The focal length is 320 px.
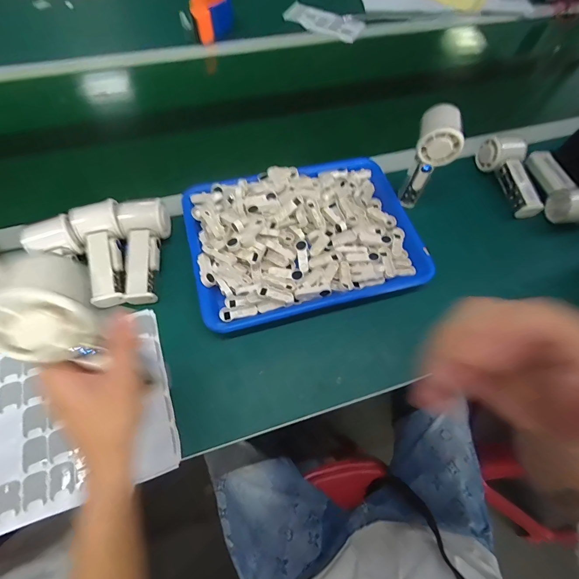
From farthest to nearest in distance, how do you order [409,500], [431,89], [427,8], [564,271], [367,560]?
[431,89] > [427,8] > [564,271] > [409,500] > [367,560]

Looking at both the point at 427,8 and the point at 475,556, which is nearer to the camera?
the point at 475,556

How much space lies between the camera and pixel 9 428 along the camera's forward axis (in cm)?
36.7

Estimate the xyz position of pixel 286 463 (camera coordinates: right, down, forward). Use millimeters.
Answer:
(-5, 299, 552)

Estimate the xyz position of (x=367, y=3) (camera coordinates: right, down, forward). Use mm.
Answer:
(254, -930, 1044)

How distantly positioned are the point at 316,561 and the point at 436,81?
150.0cm

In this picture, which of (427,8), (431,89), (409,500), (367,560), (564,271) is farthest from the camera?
(431,89)

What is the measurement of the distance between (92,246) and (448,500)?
65.3cm

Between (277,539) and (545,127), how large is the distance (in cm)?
101.8

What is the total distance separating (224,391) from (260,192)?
11.30 inches

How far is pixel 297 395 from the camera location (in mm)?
400

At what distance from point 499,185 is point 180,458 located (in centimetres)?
64.7

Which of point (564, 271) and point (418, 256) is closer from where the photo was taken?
point (418, 256)

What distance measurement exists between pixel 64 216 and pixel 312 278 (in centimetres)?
35.0

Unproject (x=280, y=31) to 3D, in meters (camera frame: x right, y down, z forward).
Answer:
(-0.023, -0.687, 0.857)

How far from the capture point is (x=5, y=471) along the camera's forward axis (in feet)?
1.149

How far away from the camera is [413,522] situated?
0.483 m

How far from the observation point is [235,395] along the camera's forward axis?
405 millimetres

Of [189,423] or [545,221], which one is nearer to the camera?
[189,423]

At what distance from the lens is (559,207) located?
54.6cm

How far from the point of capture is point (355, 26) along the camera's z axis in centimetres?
81.1

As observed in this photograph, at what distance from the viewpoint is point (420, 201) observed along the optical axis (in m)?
0.746

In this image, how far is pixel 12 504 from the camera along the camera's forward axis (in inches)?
13.30
